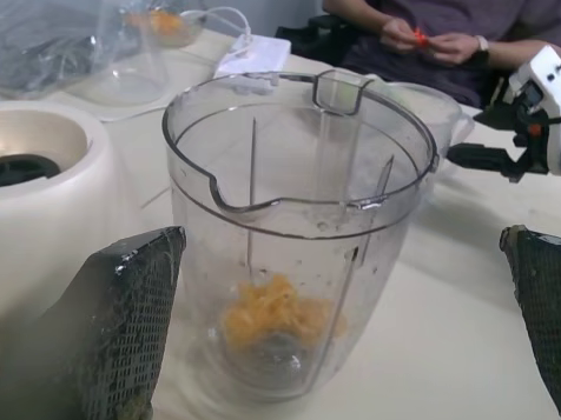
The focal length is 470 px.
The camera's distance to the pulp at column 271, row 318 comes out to 22.7 cm.
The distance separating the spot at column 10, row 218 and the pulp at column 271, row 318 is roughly 12.7 cm.
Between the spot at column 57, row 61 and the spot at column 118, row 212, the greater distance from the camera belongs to the spot at column 57, row 61.
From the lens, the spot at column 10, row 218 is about 20.9 cm away.
